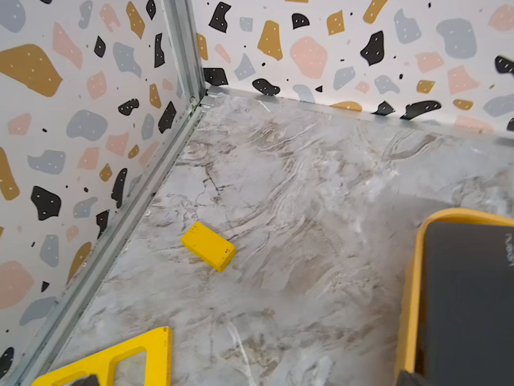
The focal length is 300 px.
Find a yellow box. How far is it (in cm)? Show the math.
Position in the image: (215, 250)
Endpoints: (188, 230), (229, 261)
Span in the image = √((229 − 188)² + (261 − 230)²) = 51 px
Physical span ≈ 6.3 cm
Depth = focal length × physical span ÷ span in the image = 300 × 6.3 ÷ 51 = 37.1 cm
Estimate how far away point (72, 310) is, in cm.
33.4
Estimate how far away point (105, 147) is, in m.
0.412
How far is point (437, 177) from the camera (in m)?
0.406
